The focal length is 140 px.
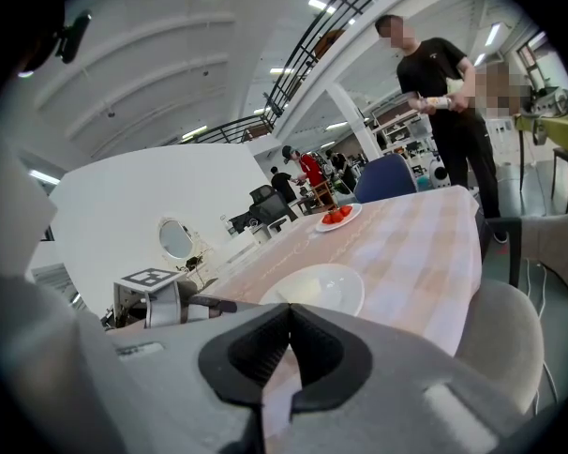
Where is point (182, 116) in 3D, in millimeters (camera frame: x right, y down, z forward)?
(-3679, -3972, 3770)

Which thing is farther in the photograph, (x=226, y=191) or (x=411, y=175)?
(x=226, y=191)

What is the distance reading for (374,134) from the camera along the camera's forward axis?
6.587 feet

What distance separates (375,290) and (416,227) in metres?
0.134

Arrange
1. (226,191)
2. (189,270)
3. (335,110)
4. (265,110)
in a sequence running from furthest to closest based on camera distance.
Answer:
(265,110)
(335,110)
(226,191)
(189,270)

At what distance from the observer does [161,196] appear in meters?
1.651

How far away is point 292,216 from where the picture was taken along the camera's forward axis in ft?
5.708

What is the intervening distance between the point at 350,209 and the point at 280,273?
254mm

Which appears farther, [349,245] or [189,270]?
[189,270]

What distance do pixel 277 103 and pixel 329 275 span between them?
4.701 meters

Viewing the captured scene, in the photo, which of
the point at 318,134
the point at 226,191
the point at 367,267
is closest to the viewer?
the point at 367,267

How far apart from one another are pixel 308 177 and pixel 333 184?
0.372m

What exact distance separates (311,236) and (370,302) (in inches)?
11.33

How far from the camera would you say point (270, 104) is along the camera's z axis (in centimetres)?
341.1

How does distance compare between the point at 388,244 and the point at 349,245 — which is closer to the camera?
the point at 388,244

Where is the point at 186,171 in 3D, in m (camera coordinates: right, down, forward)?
(-1.450, -0.830, 1.810)

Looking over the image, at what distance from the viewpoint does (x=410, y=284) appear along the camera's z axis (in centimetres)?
11.4

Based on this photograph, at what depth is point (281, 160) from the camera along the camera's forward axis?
4.593 m

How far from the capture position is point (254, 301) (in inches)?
10.50

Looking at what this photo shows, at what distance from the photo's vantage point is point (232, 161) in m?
2.089

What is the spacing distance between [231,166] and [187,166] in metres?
0.656

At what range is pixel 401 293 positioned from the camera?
0.370ft

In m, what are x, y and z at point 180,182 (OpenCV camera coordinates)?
(-1.504, -0.653, 1.775)
